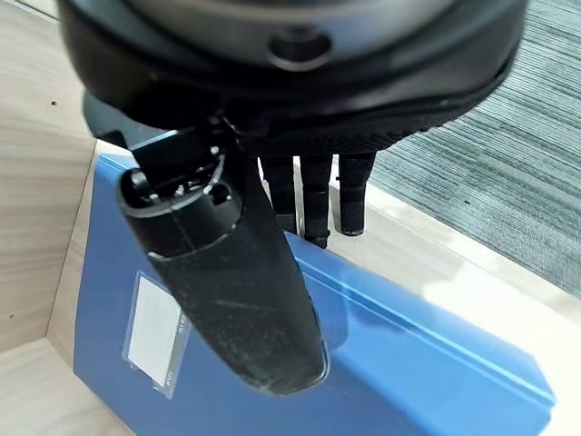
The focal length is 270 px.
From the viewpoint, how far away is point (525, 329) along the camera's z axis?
0.147 metres

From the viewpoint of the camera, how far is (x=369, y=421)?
0.406ft

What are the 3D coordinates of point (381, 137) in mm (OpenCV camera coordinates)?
(22, -21, 64)

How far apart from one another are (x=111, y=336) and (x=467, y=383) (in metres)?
0.253

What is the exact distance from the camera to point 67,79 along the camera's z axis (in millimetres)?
238

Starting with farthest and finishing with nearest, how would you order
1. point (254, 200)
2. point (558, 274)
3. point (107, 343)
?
1. point (558, 274)
2. point (107, 343)
3. point (254, 200)

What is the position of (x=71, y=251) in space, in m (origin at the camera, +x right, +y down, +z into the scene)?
(-0.245, 0.028, 0.316)

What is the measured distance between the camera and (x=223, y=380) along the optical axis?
0.164 meters

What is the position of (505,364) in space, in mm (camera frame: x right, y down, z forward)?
(85, 54, 107)

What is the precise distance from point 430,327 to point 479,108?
24.13 inches

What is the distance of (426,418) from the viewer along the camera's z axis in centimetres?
11.1

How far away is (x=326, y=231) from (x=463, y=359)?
0.097 m

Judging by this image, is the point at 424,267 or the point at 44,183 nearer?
the point at 424,267

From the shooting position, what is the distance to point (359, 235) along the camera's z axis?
18.5cm

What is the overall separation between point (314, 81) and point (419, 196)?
625mm

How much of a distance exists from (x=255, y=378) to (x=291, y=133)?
0.068 metres

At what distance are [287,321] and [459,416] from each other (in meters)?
0.089

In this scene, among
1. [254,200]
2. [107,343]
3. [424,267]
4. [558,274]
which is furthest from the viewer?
[558,274]

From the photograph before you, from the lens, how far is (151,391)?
0.683ft

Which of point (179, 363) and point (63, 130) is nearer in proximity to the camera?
point (179, 363)

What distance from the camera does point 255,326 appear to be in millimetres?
71

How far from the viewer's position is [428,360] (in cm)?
11.0

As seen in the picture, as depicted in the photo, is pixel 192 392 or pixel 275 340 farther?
pixel 192 392
